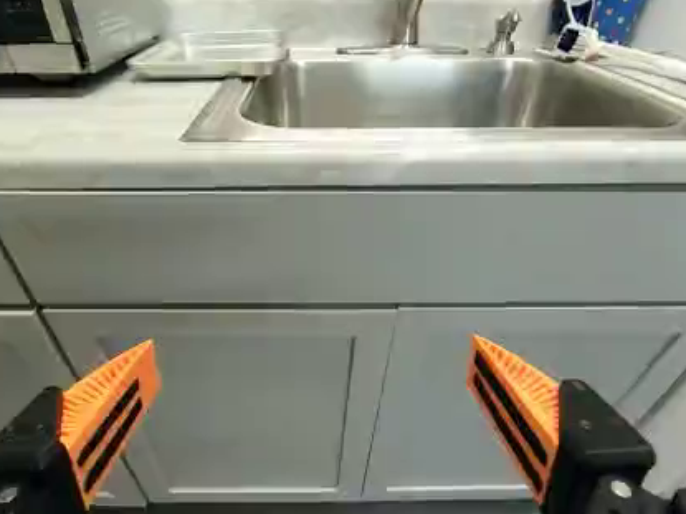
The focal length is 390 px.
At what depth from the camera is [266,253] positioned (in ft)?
1.408

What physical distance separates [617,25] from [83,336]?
3.267ft

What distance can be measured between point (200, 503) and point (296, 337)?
21.99 inches

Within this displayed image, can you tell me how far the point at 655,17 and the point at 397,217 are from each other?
67.4 centimetres

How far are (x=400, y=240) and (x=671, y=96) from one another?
0.429 meters

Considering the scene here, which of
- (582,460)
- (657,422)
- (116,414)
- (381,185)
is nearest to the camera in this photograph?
(582,460)

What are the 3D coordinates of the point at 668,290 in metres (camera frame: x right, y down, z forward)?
(0.395, 0.040, 0.510)

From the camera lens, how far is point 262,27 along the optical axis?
816 millimetres

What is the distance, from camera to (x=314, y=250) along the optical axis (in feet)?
1.418

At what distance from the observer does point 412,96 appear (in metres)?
0.793

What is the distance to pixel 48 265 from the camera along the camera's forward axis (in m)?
0.414

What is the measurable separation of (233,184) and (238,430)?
43.7 cm

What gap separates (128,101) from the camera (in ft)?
1.622

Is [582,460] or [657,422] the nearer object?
[582,460]

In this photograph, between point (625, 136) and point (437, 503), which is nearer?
point (625, 136)

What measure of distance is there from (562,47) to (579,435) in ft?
2.721

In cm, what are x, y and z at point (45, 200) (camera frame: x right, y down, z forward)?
(-29.7, -5.6, 37.0)

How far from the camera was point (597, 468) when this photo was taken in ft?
0.381

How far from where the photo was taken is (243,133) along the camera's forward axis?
0.410m

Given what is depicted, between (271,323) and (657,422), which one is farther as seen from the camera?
(657,422)

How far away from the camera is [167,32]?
80.0cm

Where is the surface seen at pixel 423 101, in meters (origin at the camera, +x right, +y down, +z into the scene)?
(0.158, -0.307, 0.797)

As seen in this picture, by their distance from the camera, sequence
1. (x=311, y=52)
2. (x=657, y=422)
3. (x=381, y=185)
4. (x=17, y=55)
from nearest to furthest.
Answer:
(x=381, y=185), (x=17, y=55), (x=657, y=422), (x=311, y=52)
